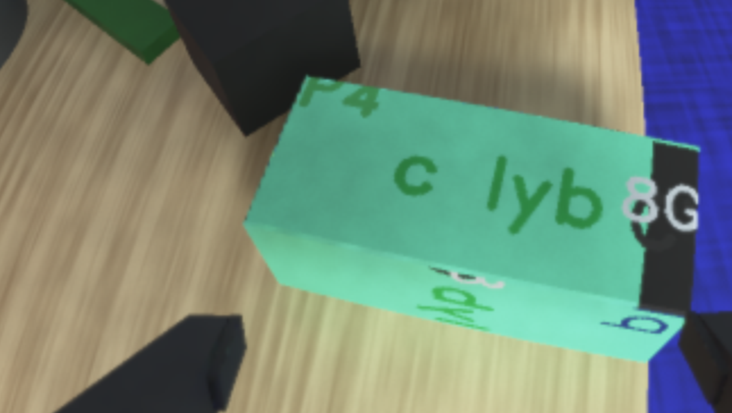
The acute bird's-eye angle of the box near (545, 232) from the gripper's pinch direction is 14°.
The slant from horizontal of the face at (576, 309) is 90°.
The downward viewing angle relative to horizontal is 61°.
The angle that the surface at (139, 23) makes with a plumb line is 90°.
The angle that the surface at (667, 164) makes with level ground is 0°.
